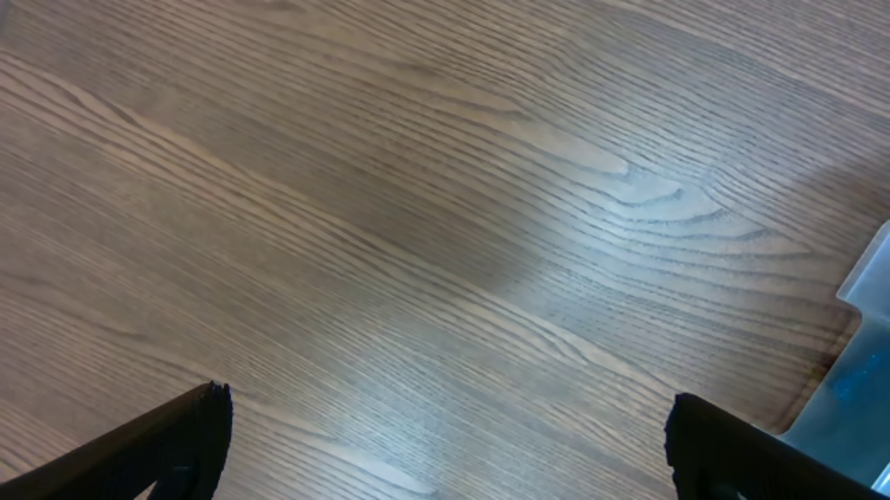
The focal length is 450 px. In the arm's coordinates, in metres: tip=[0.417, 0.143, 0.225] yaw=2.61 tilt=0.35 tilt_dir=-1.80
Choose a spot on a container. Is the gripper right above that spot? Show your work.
Container: pixel (868, 346)
Going straight down, the gripper lands at: (482, 260)
Error right in the image ≈ 0.257 m
Error up in the image ≈ -0.050 m
Image right, in the arm's axes = (cos(yaw), sin(yaw)) = (cos(2.61), sin(2.61)) = (-0.862, 0.507)
Image up, in the arm's axes = (-sin(yaw), cos(yaw)) = (-0.507, -0.862)
Move = error right × image right + error up × image up = 0.257 × (-0.862, 0.507) + (-0.050) × (-0.507, -0.862) = (-0.196, 0.173) m
Target = tip + move = (0.417, 0.143) + (-0.196, 0.173) = (0.221, 0.316) m
Length of the move = √((-0.196)² + 0.173²) = 0.261 m
Lined up (within 0.02 m)? 0.261 ≥ 0.02, so no
